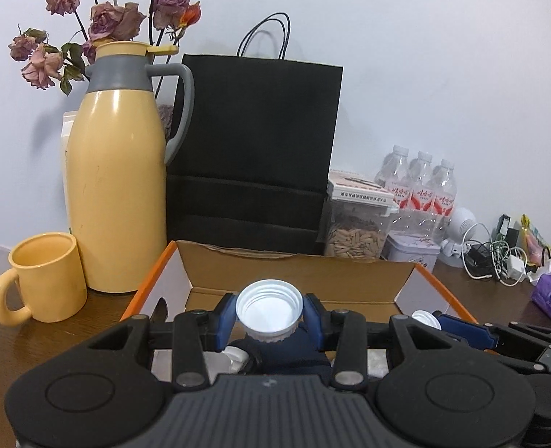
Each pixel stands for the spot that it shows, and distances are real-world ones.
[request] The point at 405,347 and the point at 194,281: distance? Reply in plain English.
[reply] About 297 millimeters, straight-line.
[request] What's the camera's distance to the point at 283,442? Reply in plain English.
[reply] Estimated at 38 millimeters.
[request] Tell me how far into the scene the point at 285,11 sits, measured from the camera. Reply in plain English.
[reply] 408 millimeters.
